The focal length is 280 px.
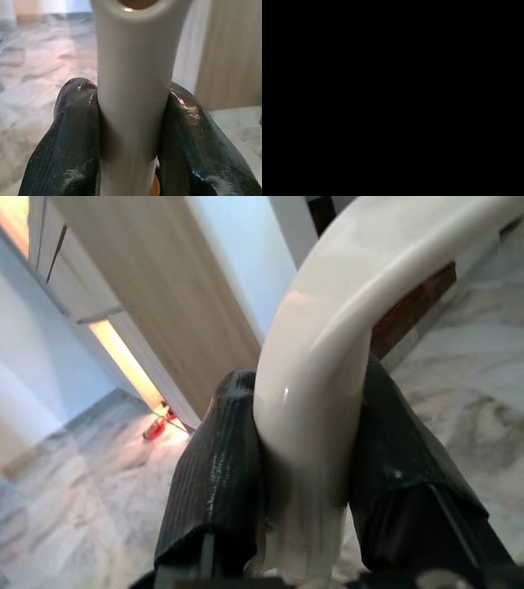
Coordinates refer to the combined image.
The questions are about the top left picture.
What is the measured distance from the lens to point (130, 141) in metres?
0.082

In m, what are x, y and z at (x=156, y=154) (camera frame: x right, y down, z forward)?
(0.008, 0.018, 0.094)

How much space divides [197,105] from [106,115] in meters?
0.027

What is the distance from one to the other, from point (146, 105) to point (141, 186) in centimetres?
3.8

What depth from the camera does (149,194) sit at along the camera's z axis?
0.107m

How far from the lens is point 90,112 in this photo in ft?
0.250

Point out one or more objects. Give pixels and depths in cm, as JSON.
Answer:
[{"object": "broom handle", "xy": [131, 85], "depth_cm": 7.0}]

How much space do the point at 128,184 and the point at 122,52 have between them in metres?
0.050

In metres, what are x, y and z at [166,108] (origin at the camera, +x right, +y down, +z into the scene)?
(0.010, 0.003, 0.083)

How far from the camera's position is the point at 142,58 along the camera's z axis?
6.6 centimetres

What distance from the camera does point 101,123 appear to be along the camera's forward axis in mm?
81

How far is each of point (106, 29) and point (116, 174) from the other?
0.161 ft

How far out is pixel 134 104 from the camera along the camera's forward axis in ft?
0.241

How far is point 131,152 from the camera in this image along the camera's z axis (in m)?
0.085

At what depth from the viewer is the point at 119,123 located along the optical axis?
0.256 feet
